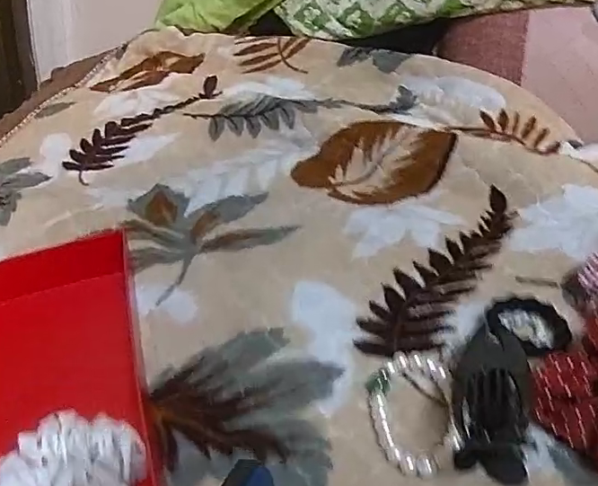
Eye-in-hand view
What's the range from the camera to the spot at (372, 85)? 600 mm
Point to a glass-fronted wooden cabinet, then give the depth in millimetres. This image doesn't seem to have a glass-fronted wooden cabinet in it.
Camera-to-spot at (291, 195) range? 470 mm
